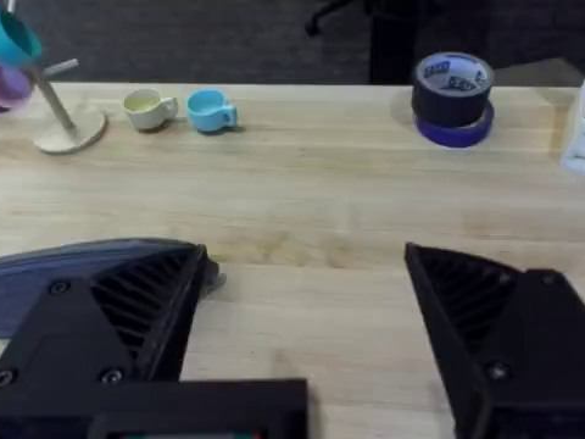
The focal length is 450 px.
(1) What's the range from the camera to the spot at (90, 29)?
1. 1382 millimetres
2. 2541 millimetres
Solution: 2
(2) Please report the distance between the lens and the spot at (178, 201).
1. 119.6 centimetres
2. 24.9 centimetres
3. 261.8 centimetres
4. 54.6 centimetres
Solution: 4
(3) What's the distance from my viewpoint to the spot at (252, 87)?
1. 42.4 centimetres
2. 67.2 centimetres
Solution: 2
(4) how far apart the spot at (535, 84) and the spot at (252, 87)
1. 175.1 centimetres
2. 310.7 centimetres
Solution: 1
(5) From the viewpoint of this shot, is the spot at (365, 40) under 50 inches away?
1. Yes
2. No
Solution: 2
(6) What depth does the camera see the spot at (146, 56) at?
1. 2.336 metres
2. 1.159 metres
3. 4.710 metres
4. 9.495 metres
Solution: 1
